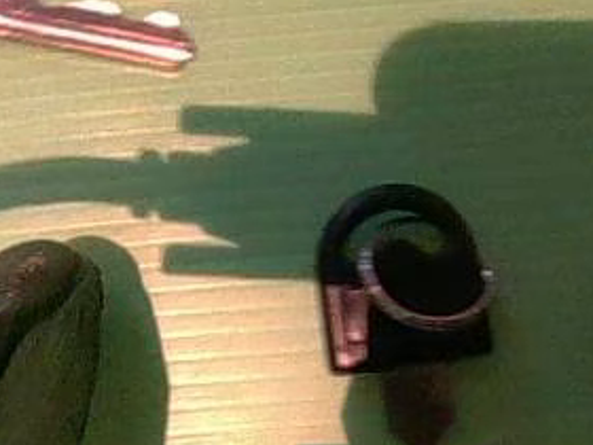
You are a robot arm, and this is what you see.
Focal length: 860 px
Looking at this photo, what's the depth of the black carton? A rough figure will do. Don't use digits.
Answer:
black carton not found
Point to the single black-headed key.
Answer:
(403, 304)
